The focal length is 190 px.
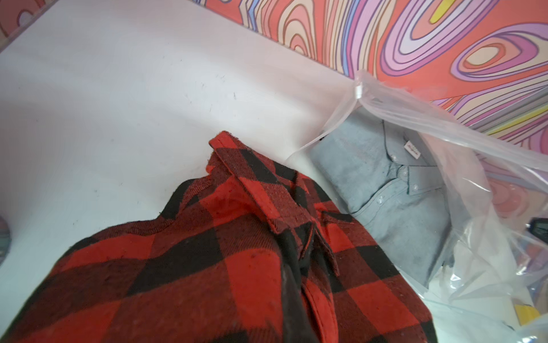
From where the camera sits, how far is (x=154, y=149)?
11.08 inches

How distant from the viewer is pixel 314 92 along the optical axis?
47.4 centimetres

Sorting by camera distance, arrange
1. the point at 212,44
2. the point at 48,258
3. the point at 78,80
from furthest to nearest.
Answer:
the point at 212,44 > the point at 78,80 > the point at 48,258

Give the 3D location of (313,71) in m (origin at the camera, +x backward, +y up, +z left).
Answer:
(-0.508, 0.243, -0.101)

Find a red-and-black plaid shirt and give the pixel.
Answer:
(192, 267)

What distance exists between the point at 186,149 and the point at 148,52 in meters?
0.199

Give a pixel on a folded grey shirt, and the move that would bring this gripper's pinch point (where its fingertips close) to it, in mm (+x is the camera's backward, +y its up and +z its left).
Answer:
(385, 189), offset (-225, 17, -184)

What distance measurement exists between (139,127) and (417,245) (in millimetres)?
479

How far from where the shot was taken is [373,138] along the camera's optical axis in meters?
0.344

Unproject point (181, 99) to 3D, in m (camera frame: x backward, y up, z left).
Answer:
(-0.332, 0.112, 0.163)

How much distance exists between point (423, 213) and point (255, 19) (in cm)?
55.2

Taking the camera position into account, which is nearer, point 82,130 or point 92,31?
point 82,130

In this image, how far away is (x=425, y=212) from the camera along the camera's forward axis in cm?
33.5

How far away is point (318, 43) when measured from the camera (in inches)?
20.64

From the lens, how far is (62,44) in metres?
0.296

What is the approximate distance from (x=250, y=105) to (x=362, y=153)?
0.226 metres

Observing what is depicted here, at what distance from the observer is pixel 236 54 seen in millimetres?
428

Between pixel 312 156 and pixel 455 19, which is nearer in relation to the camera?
pixel 312 156

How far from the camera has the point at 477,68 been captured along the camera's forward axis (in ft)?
1.764
